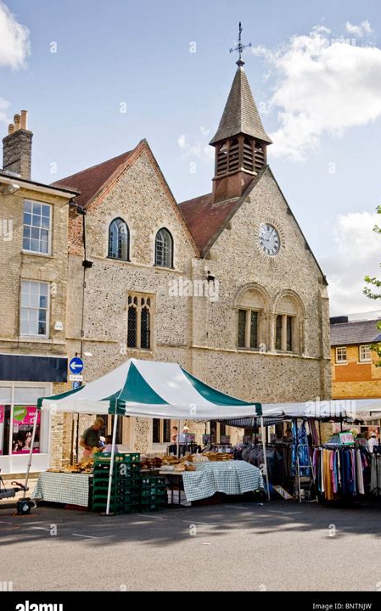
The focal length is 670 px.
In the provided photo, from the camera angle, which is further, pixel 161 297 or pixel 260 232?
pixel 260 232

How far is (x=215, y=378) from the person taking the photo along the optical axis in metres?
27.7

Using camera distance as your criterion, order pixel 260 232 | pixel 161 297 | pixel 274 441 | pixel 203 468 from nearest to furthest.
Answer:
pixel 203 468 → pixel 274 441 → pixel 161 297 → pixel 260 232

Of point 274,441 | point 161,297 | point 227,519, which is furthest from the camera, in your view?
point 161,297

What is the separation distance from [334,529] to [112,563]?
460 cm

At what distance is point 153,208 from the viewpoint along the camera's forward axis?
26.5 m

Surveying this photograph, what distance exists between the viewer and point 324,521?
500 inches

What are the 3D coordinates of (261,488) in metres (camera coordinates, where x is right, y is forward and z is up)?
(1.74, 16.38, -4.46)

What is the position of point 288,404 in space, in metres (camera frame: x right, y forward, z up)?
(2.83, 19.34, -2.84)

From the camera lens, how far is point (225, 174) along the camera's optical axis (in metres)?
33.2

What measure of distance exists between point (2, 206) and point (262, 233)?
13.6m

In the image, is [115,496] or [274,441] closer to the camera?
[115,496]

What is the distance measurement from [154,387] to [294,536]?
213 inches

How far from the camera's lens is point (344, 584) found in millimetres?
7333

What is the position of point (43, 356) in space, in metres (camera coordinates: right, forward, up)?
(-4.71, 21.62, -1.65)

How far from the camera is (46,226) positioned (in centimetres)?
2270

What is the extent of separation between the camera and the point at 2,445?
67.4 ft

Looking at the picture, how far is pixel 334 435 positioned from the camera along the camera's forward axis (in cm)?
1852

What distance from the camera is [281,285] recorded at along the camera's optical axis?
31.7m

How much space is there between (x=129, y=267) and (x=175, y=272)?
2.47 metres

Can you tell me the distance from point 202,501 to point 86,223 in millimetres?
11996

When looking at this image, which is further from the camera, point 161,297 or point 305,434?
point 161,297

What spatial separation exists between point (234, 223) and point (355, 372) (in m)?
18.9
